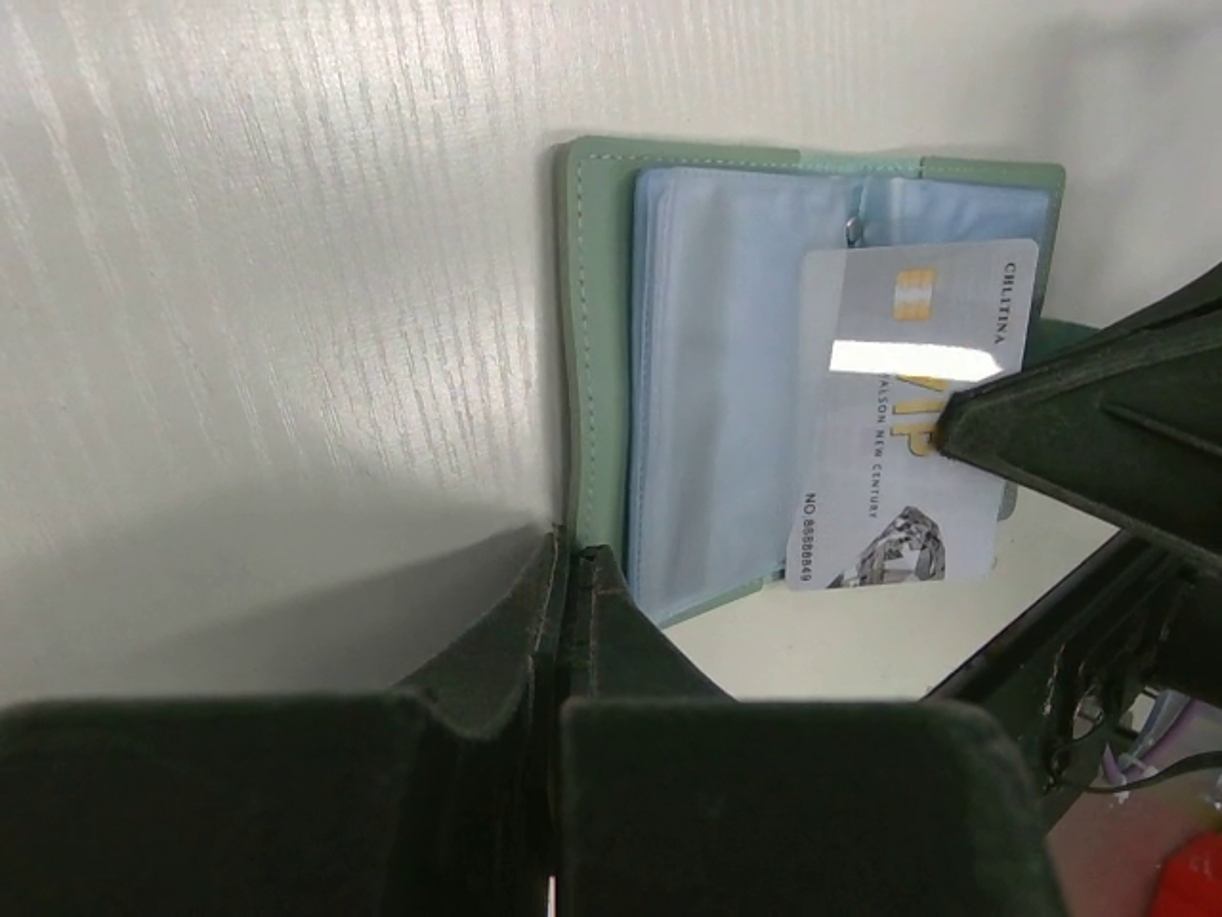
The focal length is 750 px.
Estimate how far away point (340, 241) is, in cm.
11.3
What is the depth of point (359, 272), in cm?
11.6
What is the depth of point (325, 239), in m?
0.112
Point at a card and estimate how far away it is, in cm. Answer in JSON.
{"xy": [909, 325], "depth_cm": 17.0}
